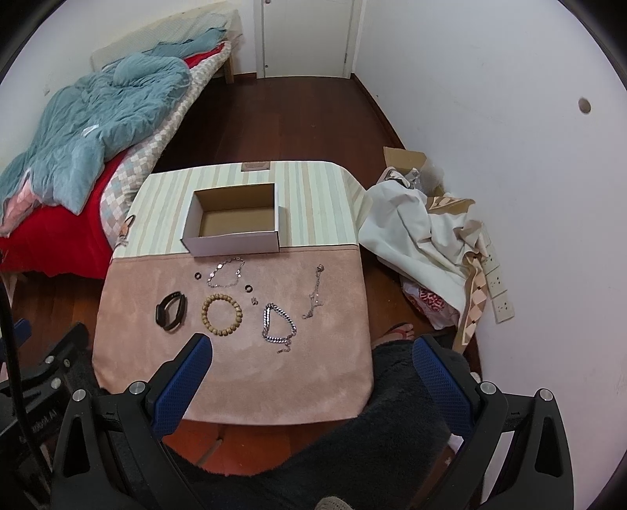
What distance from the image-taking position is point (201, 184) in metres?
0.544

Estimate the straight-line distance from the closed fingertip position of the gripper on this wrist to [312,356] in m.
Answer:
0.280

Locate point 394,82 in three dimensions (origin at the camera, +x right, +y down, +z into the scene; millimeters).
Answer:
(540, -1203, 1181)

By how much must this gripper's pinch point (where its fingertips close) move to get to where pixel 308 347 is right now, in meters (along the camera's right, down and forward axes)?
(-0.006, 0.100, 0.263)

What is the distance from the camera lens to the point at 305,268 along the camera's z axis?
45.8cm

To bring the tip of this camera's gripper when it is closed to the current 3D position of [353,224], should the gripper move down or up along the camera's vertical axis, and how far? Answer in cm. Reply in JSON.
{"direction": "up", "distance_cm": 12.5}

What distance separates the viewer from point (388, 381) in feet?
1.195

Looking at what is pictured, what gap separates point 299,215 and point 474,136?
76.2 centimetres

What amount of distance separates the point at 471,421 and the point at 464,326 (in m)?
0.810

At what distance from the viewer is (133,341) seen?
36.3cm

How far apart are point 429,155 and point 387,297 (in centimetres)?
74.0

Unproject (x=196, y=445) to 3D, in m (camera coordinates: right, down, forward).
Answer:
(-0.408, 0.637, 0.609)

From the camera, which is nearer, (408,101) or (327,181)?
(327,181)

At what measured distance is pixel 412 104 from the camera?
104.3 cm

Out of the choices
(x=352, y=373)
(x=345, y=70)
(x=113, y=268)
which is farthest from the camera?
(x=345, y=70)

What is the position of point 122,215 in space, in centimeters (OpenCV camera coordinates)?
(-52.9, -14.1, 51.1)

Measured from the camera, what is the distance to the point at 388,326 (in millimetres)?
852

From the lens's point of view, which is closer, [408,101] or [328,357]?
[328,357]

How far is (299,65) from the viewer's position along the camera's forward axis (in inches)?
70.19

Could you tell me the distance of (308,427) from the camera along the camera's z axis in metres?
0.684

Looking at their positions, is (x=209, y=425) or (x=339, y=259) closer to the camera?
(x=339, y=259)

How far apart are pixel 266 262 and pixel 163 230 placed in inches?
10.52

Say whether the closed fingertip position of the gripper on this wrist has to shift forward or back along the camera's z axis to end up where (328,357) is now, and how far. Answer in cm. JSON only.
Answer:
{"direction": "forward", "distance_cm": 25.7}

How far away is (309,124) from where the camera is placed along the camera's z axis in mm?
1430

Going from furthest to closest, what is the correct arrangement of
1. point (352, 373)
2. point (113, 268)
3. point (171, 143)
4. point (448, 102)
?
point (171, 143)
point (448, 102)
point (113, 268)
point (352, 373)

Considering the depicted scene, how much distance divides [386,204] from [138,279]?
2.787 ft

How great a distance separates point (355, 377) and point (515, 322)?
61.7 centimetres
